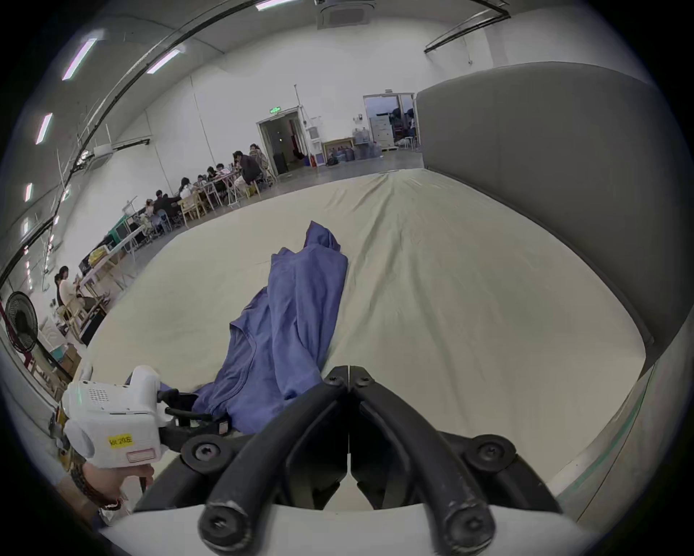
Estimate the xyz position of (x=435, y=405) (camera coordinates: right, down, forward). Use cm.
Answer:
(10.6, 15.2, 19.9)

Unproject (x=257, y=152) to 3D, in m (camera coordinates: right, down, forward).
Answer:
(-2.203, -3.094, 4.169)

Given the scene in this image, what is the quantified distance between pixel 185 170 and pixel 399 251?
8704 millimetres

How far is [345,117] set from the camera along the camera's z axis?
5.151 m

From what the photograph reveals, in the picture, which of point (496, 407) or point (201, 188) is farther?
point (201, 188)

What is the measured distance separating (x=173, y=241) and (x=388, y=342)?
168.5 cm

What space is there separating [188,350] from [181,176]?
869.7cm

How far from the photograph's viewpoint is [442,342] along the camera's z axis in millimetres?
263

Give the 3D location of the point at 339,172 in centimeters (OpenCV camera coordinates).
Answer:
(-16.4, -248.5, 441.4)

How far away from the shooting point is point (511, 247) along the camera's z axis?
1.259 ft

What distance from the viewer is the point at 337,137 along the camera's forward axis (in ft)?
18.157

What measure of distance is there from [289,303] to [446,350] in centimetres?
26.1

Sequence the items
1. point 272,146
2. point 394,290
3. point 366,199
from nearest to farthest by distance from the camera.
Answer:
1. point 394,290
2. point 366,199
3. point 272,146

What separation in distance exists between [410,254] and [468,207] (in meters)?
0.356

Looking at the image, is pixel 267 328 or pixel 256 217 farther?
pixel 256 217

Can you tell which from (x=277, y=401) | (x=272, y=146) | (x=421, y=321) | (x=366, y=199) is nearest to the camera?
(x=277, y=401)

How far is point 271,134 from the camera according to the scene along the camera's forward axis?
18.174 ft

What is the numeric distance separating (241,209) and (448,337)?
1.412 m

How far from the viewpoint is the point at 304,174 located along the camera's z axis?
5211mm

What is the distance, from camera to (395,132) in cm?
594.7

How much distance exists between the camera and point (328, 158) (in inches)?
218.17

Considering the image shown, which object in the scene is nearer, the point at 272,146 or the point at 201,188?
the point at 201,188

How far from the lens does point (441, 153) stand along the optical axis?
0.873 m
